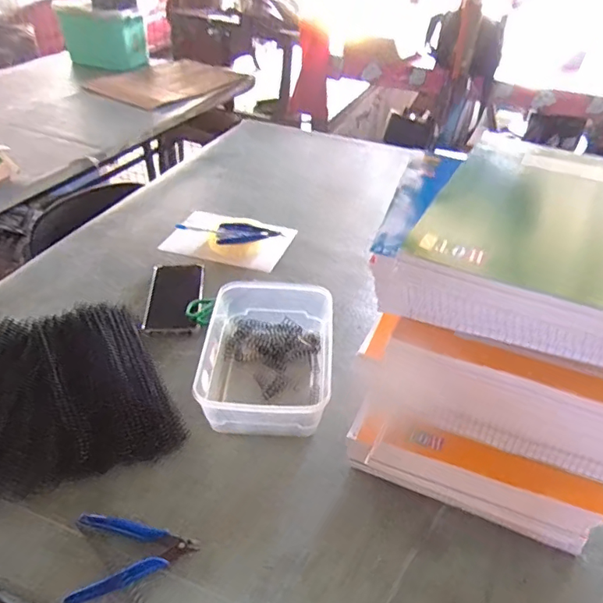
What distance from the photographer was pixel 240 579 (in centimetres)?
44.2

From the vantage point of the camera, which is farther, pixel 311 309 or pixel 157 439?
pixel 311 309

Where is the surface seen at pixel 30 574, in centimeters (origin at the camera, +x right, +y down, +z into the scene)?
(-26.6, 26.8, 45.3)

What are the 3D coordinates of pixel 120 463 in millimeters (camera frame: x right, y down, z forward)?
(-207, 187, 546)

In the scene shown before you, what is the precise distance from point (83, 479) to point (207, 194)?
28.92 inches

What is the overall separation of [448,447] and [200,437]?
297 millimetres

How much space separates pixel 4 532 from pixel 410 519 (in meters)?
0.424

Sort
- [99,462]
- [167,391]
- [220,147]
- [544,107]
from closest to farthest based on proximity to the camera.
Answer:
[99,462]
[167,391]
[220,147]
[544,107]

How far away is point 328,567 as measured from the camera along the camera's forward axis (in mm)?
448

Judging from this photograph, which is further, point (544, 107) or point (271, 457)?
point (544, 107)

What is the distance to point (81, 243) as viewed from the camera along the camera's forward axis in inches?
36.56

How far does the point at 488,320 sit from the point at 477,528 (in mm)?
248

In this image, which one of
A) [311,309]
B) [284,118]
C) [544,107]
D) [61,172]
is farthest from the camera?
[284,118]

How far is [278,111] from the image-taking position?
259.4cm

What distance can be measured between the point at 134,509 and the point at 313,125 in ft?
7.421

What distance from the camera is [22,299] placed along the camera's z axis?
32.64 inches

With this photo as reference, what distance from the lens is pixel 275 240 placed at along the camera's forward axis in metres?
0.929

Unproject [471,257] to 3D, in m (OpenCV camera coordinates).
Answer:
(0.115, -0.028, 0.335)

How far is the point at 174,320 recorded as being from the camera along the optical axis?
758mm

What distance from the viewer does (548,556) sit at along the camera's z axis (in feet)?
1.487

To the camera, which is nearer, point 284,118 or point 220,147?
point 220,147

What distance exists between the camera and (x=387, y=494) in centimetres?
50.9

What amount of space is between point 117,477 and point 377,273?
37.5cm
